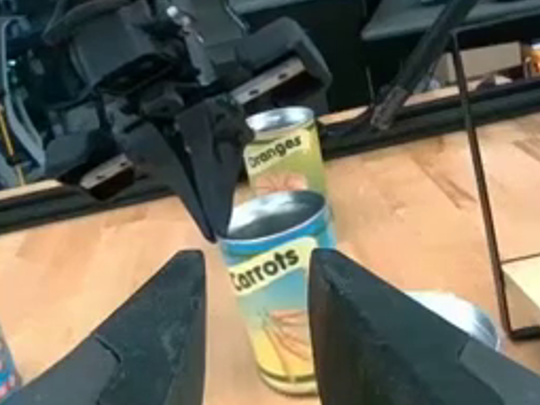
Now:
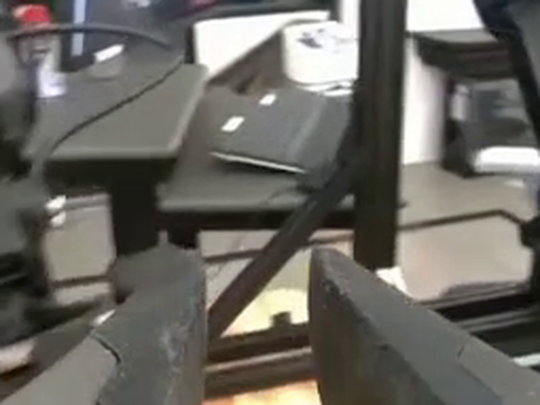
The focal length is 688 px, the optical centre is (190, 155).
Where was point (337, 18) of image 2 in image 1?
out of view
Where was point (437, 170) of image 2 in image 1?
out of view
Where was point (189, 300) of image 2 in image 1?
on the gripper
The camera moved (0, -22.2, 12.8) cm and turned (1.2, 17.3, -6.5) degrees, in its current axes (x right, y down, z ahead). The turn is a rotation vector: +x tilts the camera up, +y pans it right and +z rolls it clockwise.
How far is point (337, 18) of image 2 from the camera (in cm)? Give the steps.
Same point in image 1: out of view, so can't triangulate
Estimated depth ≈ 352.9 cm
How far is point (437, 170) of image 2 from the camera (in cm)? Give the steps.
Same point in image 1: out of view, so can't triangulate
Estimated depth ≈ 363.4 cm
